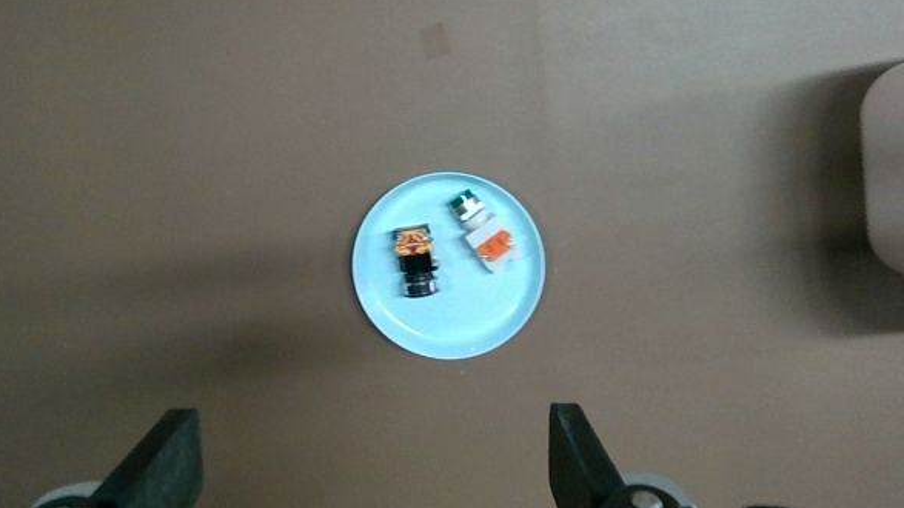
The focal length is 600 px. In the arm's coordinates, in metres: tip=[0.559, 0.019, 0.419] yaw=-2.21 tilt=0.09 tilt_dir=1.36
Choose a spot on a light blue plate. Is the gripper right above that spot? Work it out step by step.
Light blue plate: at (481, 307)
Spot straight below the gripper: (440, 205)
Error right in the picture ≈ 0.039 m
Error up in the picture ≈ -0.102 m
Picture right, in the arm's axes = (cos(yaw), sin(yaw)) = (cos(-2.21), sin(-2.21)) = (-0.597, -0.803)
Picture up, in the arm's axes = (-sin(yaw), cos(yaw)) = (0.803, -0.597)
Move = error right × picture right + error up × picture up = 0.039 × (-0.597, -0.803) + (-0.102) × (0.803, -0.597) = (-0.105, 0.030) m
Goal = tip + move = (0.559, 0.019) + (-0.105, 0.030) = (0.454, 0.049) m
Distance to move = √((-0.105)² + 0.030²) = 0.109 m
Lined up (within 0.02 m)? 0.109 ≥ 0.02, so no
